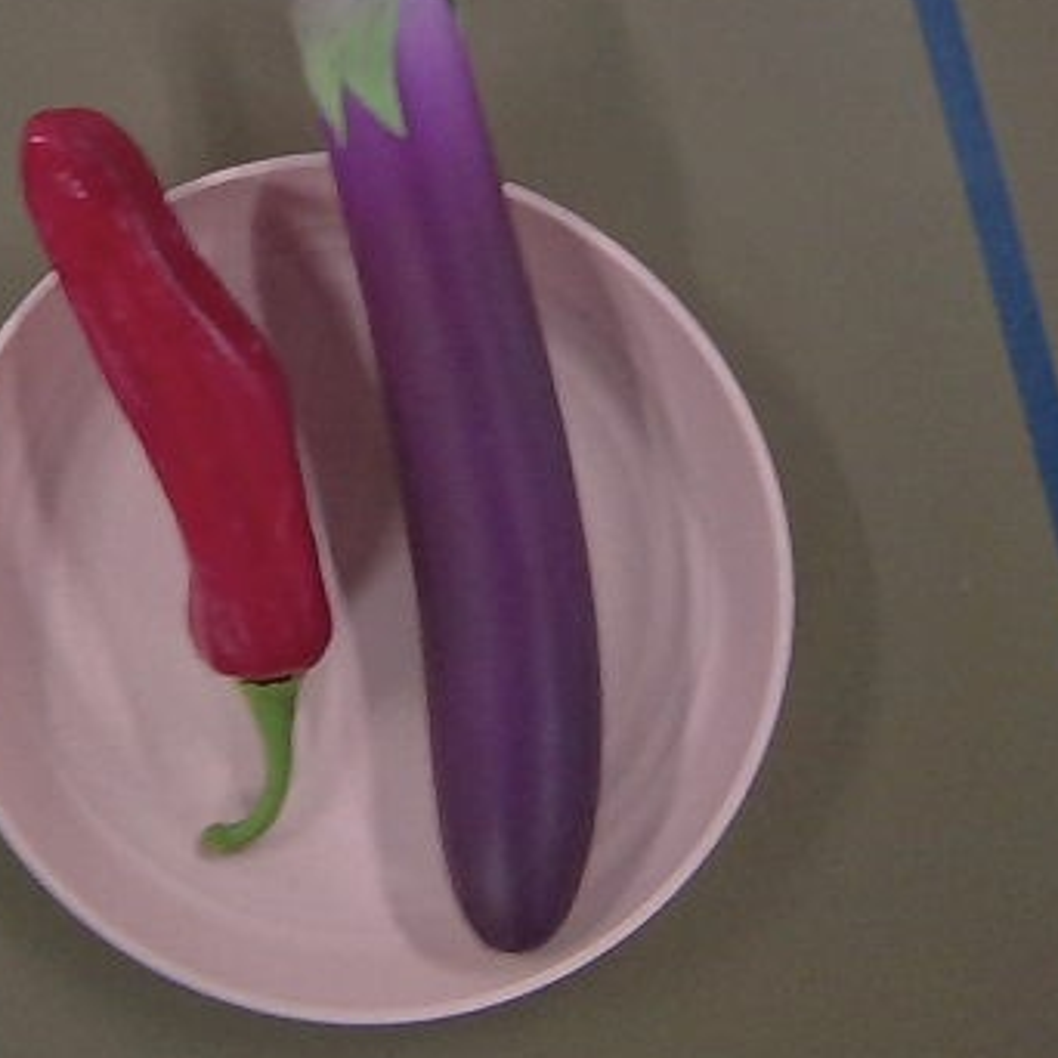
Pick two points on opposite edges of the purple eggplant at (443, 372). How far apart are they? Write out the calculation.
True span ≈ 3.5 cm
Opposite edges: (384, 383), (543, 355)
Span in the image = sqrt((543 - 384)^2 + (383 - 355)^2) = 161 px
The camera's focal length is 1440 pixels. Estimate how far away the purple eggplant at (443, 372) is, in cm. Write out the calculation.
Depth = focal length * true span / span in the image = 1440 * 3.5 / 161 = 31.3 cm
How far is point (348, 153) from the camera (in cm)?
31.0
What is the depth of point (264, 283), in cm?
36.1
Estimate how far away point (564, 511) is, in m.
0.318
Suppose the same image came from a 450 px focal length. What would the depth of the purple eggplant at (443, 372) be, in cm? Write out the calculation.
Depth = focal length * true span / span in the image = 450 * 3.5 / 161 = 9.8 cm
